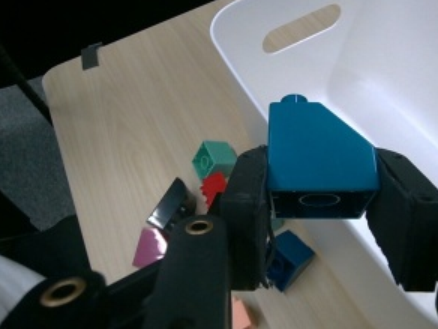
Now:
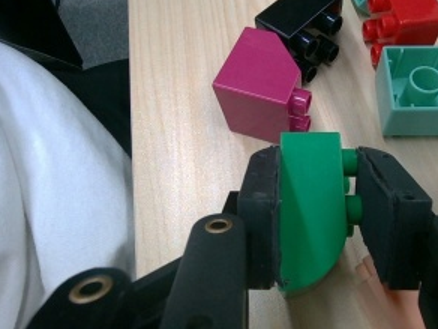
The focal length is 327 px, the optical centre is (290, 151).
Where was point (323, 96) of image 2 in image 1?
hidden
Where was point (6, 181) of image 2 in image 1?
out of view
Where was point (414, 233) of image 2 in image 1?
on the gripper
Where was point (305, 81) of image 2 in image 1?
hidden
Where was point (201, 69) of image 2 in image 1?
[127, 242]
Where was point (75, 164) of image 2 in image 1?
hidden
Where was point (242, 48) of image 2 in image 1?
[142, 241]
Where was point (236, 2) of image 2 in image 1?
[138, 192]
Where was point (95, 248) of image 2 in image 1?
out of view
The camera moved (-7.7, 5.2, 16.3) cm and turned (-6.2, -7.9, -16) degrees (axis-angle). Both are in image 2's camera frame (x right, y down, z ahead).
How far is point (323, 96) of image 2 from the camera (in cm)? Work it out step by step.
Match in image 1: hidden, so can't triangulate
Depth by eye ~ 14.9 cm
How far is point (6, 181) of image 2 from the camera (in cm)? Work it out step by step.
Match in image 1: out of view, so can't triangulate
Depth by eye ~ 15.1 cm
